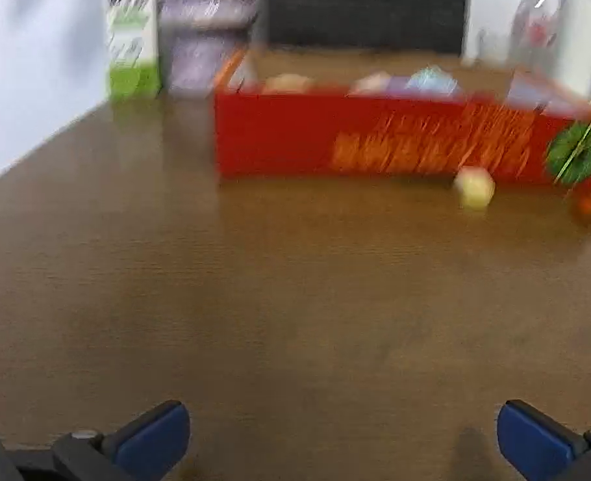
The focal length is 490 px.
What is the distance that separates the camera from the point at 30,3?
0.669 metres

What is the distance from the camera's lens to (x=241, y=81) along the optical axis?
44.1 cm

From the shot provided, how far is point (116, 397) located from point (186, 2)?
533 millimetres

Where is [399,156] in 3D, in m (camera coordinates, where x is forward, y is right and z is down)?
(0.353, 0.076, -0.063)

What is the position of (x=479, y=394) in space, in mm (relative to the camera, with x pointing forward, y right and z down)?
(175, 72, 61)

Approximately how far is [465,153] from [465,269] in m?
0.130

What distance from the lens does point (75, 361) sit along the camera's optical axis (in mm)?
192

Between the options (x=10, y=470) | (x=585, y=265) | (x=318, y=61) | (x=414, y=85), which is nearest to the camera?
(x=10, y=470)

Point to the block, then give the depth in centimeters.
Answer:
(473, 188), 33.4 centimeters

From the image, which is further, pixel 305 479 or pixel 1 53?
pixel 1 53

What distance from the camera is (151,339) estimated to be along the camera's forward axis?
0.207 metres

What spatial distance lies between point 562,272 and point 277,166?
0.691ft

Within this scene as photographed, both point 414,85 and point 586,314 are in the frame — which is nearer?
point 586,314

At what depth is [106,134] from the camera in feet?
1.589

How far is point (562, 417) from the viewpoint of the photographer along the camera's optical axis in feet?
0.530

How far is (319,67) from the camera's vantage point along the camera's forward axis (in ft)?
1.745

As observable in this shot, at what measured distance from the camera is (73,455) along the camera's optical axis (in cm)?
8.1

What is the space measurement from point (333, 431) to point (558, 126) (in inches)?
11.94
